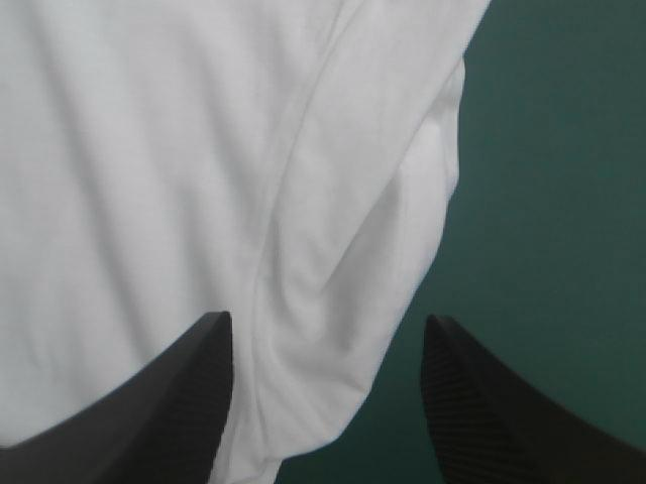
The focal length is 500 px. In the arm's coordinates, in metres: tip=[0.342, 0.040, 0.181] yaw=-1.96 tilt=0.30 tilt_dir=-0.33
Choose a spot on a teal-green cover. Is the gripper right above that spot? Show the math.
Teal-green cover: pixel (555, 150)
Where the gripper would land: (328, 277)
Error right in the image ≈ 0.098 m
Error up in the image ≈ 0.059 m
Image right, in the arm's axes = (cos(yaw), sin(yaw)) = (cos(-1.96), sin(-1.96)) = (-0.379, -0.925)
Image up, in the arm's axes = (-sin(yaw), cos(yaw)) = (0.925, -0.379)
Move = error right × image right + error up × image up = 0.098 × (-0.379, -0.925) + 0.059 × (0.925, -0.379) = (0.017, -0.113) m
Target = tip + move = (0.342, 0.040) + (0.017, -0.113) = (0.359, -0.073) m
Length of the move = √(0.017² + (-0.113)²) = 0.114 m
Lined up (within 0.02 m)? 0.114 ≥ 0.02, so no
